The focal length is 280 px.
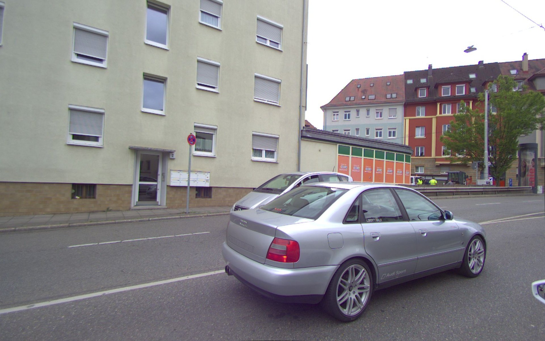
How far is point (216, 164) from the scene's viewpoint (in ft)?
43.1

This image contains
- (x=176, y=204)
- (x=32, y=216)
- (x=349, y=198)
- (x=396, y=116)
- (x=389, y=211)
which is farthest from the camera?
(x=396, y=116)

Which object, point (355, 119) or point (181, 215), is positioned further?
point (355, 119)

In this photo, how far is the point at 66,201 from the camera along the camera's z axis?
10058mm

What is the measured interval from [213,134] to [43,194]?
667 centimetres

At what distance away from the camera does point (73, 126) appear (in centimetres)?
1025

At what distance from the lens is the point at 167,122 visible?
11891 millimetres

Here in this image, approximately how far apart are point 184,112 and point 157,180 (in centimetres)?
306

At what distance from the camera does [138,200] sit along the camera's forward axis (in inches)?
458

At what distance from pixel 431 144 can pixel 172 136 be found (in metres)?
46.3

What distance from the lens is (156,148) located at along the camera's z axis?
11467 mm

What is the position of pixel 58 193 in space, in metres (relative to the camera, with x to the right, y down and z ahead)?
(-7.68, 0.70, 9.93)

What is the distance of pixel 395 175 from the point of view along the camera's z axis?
2061cm

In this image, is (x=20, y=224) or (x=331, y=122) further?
(x=331, y=122)

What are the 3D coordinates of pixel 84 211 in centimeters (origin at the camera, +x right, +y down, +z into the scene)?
(-698, 136, 1024)

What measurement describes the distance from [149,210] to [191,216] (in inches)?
74.5

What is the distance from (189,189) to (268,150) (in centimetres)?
466

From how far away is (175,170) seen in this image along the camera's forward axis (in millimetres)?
11972

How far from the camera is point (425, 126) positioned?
47244mm

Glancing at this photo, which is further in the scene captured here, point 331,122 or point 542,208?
point 331,122

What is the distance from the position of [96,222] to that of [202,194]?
4.90 m

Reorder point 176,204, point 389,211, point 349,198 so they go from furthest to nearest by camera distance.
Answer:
point 176,204 > point 349,198 > point 389,211

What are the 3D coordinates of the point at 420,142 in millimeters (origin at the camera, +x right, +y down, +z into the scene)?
(24706, -4873, 47361)
